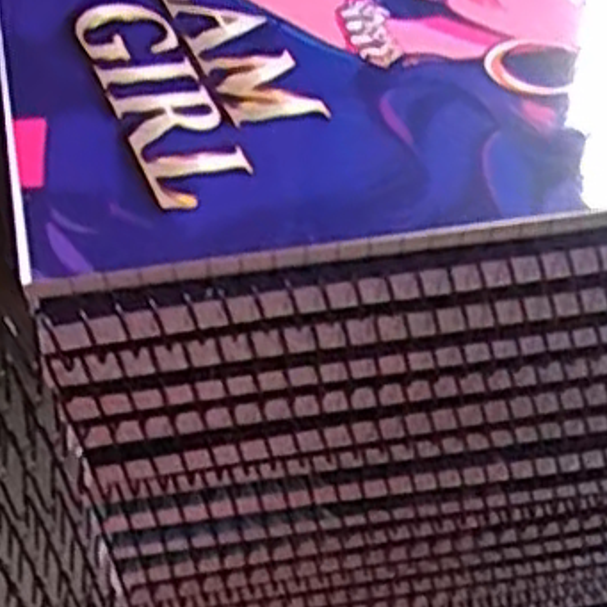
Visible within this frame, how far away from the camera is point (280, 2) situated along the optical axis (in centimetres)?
26.2

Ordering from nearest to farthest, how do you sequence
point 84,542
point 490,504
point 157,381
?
point 157,381, point 84,542, point 490,504

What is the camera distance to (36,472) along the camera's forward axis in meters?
0.228

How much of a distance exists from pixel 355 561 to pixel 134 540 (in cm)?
6.5

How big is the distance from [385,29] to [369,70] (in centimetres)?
1.6

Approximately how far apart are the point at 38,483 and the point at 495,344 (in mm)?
105

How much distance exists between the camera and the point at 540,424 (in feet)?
0.840

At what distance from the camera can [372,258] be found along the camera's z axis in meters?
0.205

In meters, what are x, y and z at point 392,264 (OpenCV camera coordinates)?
(0.017, -0.007, 0.205)

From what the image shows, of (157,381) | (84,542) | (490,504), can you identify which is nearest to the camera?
(157,381)

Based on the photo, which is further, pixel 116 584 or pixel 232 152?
pixel 116 584

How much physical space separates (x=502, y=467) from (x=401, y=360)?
0.058 m

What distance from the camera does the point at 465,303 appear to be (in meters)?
0.215

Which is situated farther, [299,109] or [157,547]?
[157,547]

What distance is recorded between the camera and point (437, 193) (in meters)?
0.215

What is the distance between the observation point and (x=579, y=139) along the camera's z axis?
23.2 centimetres

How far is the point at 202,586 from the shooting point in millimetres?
276

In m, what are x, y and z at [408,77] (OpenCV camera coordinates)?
(0.024, -0.051, 0.243)

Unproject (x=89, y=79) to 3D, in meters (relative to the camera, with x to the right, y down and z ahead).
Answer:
(-0.046, -0.048, 0.231)

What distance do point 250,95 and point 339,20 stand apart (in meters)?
0.036

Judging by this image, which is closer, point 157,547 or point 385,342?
point 385,342

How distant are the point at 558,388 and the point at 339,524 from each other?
0.066 meters

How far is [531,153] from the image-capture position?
0.741 ft
